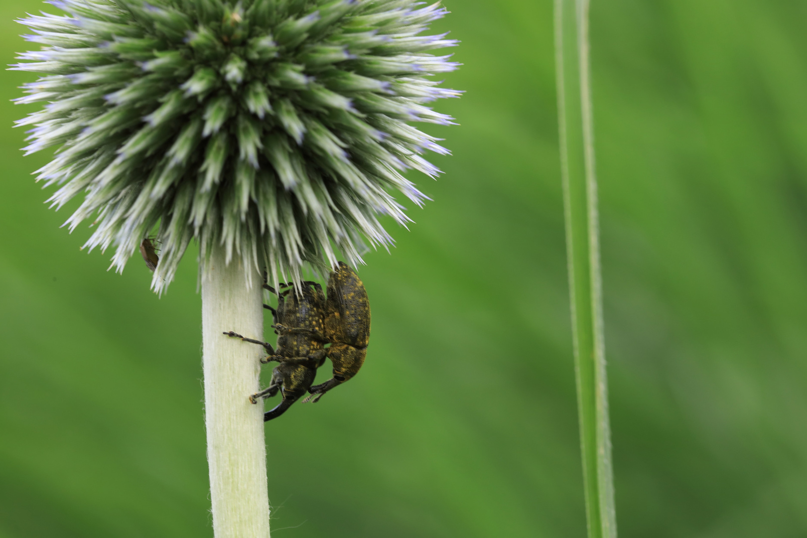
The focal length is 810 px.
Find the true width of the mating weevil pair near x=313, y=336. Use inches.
0.4 inches
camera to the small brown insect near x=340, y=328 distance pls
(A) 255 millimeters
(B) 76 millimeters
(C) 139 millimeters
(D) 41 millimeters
B
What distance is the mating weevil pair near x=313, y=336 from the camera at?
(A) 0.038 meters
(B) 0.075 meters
B
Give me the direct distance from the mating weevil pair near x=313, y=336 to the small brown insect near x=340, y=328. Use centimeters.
0.3 centimeters
